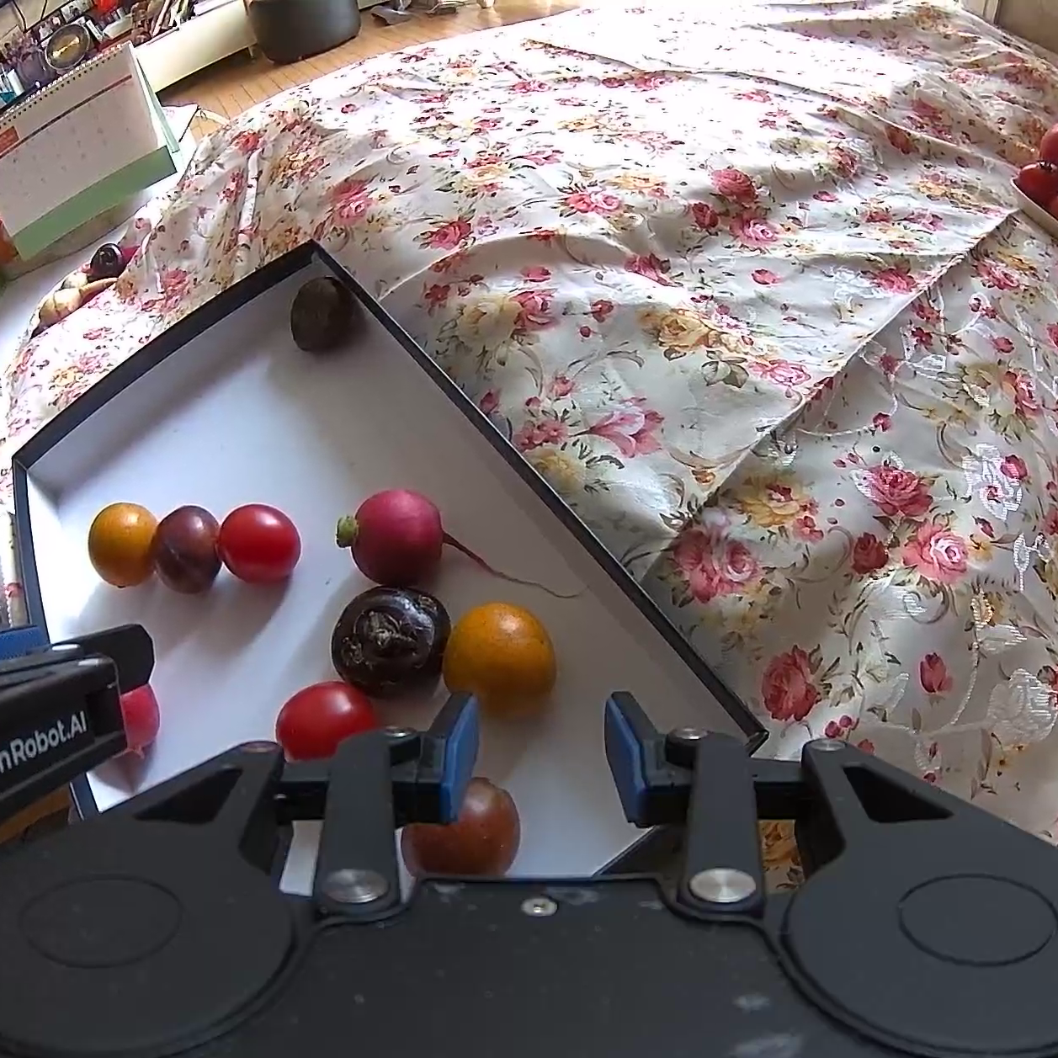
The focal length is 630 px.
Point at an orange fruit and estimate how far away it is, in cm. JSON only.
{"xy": [501, 655], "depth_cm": 19.5}
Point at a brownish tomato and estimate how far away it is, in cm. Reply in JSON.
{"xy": [477, 845], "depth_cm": 17.1}
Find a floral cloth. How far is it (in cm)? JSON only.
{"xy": [720, 256], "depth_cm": 29.1}
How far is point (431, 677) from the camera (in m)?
0.212
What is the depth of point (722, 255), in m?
0.291
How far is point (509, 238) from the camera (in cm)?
27.3
